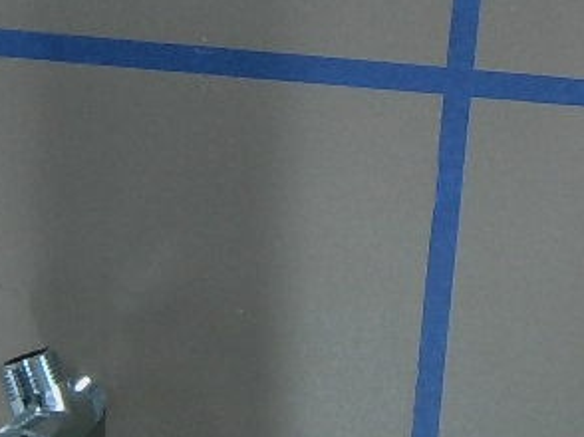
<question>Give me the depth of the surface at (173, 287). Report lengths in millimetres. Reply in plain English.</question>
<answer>The surface at (173, 287) lies at roughly 353 mm from the camera.</answer>
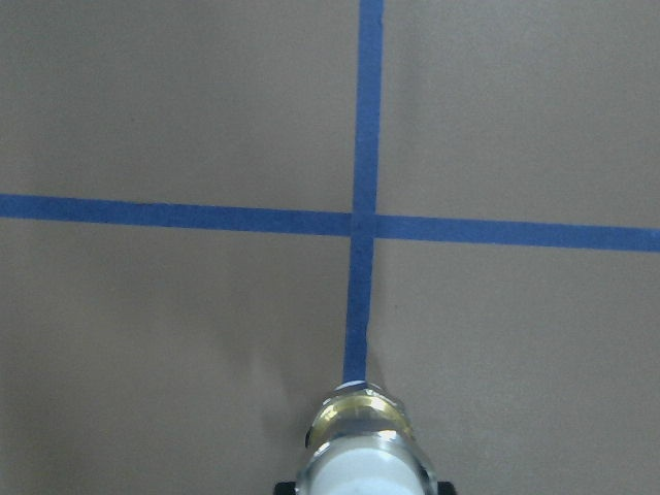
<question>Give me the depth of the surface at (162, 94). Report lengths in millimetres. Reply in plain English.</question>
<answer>The surface at (162, 94) lies at roughly 200 mm from the camera.</answer>
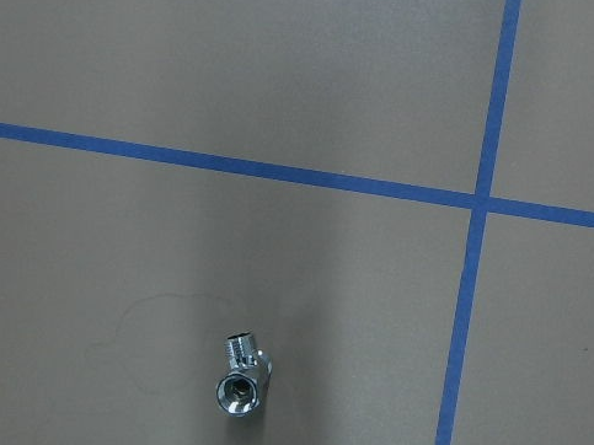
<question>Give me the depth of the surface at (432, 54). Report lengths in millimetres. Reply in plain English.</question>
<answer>The surface at (432, 54) lies at roughly 368 mm from the camera.</answer>
